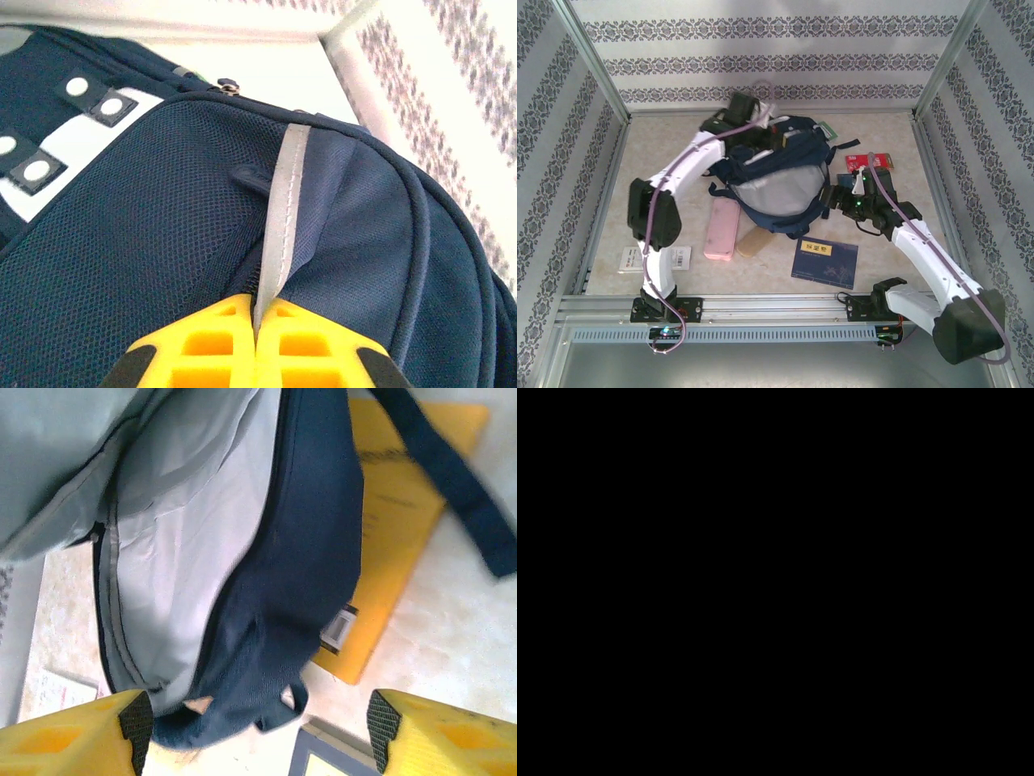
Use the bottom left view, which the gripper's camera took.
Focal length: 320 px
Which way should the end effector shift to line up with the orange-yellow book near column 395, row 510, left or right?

right

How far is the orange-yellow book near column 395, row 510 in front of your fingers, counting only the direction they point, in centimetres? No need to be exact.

16cm

